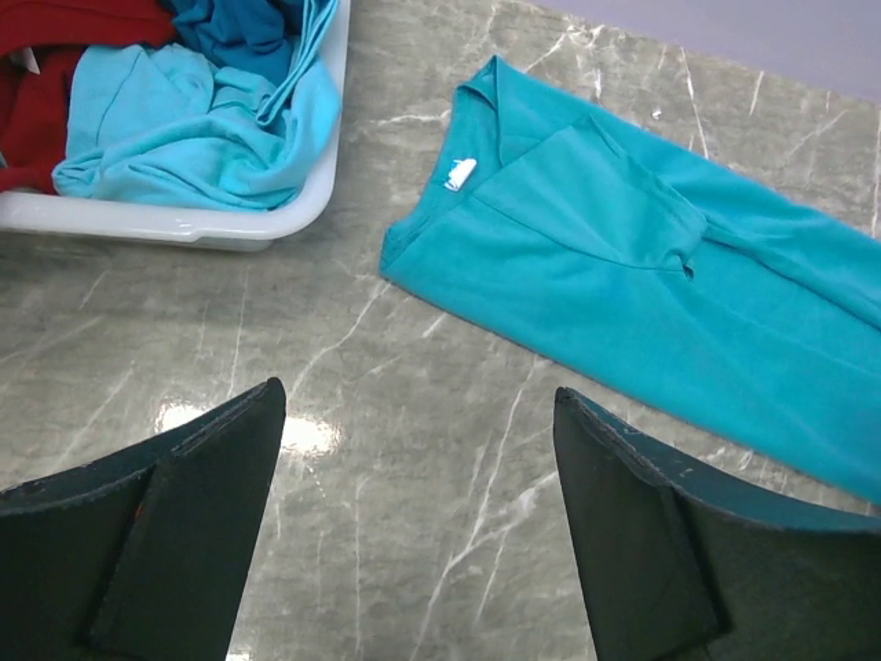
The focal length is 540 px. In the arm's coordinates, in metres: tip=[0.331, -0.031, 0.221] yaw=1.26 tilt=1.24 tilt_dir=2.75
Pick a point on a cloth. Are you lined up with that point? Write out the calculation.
Cloth: pixel (598, 244)
Going straight down, the gripper lands at: (351, 471)
Offset right in the image ~ 0.175 m
Offset up in the image ~ 0.177 m
Image right, in the arm's axes = (cos(yaw), sin(yaw)) = (cos(1.26), sin(1.26)) = (0.306, 0.952)
Image up, in the arm's axes = (-sin(yaw), cos(yaw)) = (-0.952, 0.306)
Move = offset right * image right + offset up * image up = 0.175 * (0.306, 0.952) + 0.177 * (-0.952, 0.306) = (-0.115, 0.221) m
Target = tip + move = (0.331, -0.031) + (-0.115, 0.221) = (0.216, 0.190) m
Distance to move = sqrt((-0.115)**2 + 0.221**2) = 0.249 m
Lined up (within 0.02 m)? 0.249 >= 0.02, so no
